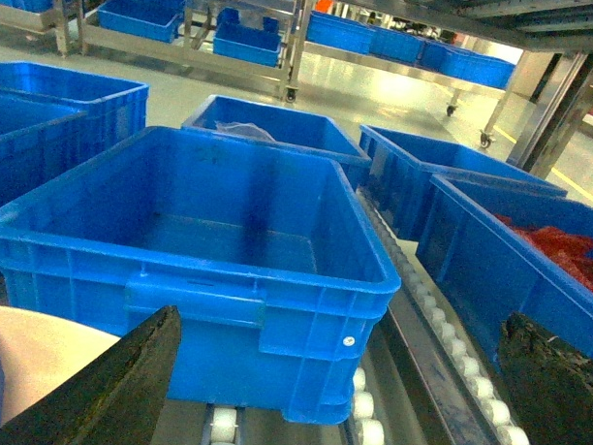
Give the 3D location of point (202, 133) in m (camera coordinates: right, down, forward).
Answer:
(-0.161, -0.152, 0.669)

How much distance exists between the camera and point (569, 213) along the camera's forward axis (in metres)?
0.78

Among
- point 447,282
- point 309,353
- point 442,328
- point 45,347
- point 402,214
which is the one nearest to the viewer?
point 45,347

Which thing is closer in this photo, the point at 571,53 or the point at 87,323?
the point at 87,323

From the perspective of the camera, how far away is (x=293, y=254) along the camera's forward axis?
0.67 m

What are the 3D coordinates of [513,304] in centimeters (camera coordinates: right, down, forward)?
(27.7, 10.6, 48.8)

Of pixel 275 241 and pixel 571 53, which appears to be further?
pixel 571 53

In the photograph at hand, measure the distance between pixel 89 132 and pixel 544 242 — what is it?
0.84 metres

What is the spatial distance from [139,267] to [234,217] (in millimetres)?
432

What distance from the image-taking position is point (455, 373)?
486 millimetres

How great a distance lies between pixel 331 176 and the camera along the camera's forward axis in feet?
2.13

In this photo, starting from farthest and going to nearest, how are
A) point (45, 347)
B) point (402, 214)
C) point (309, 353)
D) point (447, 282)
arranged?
point (402, 214), point (447, 282), point (309, 353), point (45, 347)

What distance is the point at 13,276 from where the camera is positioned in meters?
0.29

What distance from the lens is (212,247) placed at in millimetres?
645

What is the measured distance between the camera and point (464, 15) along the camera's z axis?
38.81 inches

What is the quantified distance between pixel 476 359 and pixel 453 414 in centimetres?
20.0

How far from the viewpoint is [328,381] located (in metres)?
0.34

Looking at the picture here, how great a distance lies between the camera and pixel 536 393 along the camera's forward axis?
0.269 feet

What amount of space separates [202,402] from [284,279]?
0.536ft

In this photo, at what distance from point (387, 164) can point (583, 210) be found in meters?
0.41

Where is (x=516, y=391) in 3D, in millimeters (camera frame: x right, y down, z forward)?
(51, 39, 88)

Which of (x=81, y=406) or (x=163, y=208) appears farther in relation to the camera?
(x=163, y=208)

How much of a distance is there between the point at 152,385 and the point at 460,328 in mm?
637
